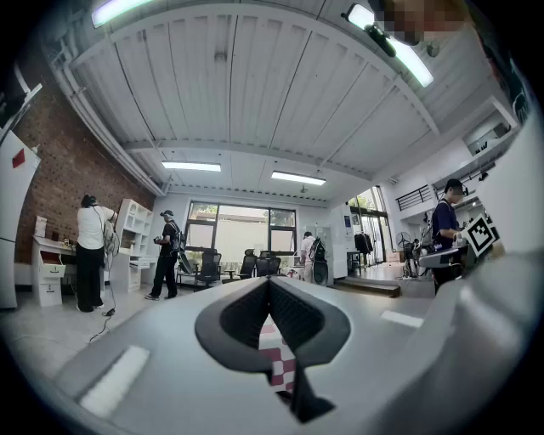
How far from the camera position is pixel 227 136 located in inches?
80.62

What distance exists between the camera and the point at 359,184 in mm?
3262

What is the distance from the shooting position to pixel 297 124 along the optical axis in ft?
5.914

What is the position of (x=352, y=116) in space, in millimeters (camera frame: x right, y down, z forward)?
(1318, -1537, 1506)

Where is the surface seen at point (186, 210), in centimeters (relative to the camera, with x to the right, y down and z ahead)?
(-260.0, -12.8, 366.9)

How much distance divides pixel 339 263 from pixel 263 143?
13.105ft

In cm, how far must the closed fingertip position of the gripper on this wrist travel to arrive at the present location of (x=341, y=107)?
233.2

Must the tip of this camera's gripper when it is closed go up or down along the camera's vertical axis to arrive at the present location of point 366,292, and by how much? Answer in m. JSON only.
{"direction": "down", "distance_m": 1.864}

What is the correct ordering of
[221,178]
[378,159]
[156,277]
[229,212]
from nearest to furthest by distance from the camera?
[156,277], [378,159], [221,178], [229,212]

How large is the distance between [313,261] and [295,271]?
89.3 cm

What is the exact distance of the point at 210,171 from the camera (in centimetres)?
304.9

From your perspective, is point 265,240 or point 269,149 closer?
point 269,149

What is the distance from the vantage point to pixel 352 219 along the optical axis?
4.873 meters

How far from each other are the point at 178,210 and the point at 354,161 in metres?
5.043

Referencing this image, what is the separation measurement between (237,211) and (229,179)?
1204mm

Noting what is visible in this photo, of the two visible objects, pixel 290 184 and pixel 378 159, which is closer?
pixel 378 159

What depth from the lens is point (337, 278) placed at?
11.546 ft

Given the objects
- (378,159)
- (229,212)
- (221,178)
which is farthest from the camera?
(229,212)

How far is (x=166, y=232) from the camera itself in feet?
6.604

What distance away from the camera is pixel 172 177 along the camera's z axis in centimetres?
316.8

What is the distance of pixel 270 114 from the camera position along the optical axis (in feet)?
5.418

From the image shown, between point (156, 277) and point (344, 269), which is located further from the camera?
point (344, 269)

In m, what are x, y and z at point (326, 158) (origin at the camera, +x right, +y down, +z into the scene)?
(1.202, -1.154, 2.382)

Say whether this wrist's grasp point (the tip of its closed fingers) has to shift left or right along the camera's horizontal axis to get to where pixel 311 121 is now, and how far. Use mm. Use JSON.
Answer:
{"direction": "right", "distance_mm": 679}

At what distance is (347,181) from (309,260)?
2514 millimetres

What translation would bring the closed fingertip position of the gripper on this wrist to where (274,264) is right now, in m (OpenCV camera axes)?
(0.126, 0.987, 2.420)

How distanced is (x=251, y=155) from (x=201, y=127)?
1.030m
